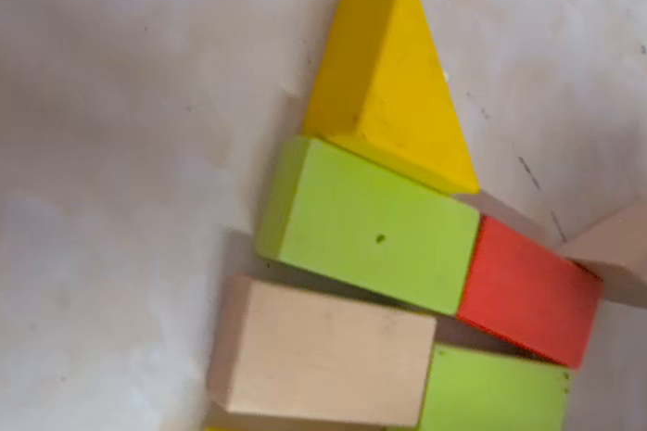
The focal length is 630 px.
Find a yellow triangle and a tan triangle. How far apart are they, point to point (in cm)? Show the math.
Yellow triangle: at (389, 82), depth ~ 14.5 cm
Tan triangle: at (640, 255), depth ~ 19.6 cm
Gap in the image plane ~ 9.6 cm
Depth gap = 19.6 - 14.5 = 5.1 cm
Distance = sqrt(gap in the image plane**2 + depth gap**2) = sqrt(9.6**2 + 5.1**2) = 10.9 cm
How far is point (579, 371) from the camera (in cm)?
22.7
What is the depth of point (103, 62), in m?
0.142
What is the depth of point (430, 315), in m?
0.175
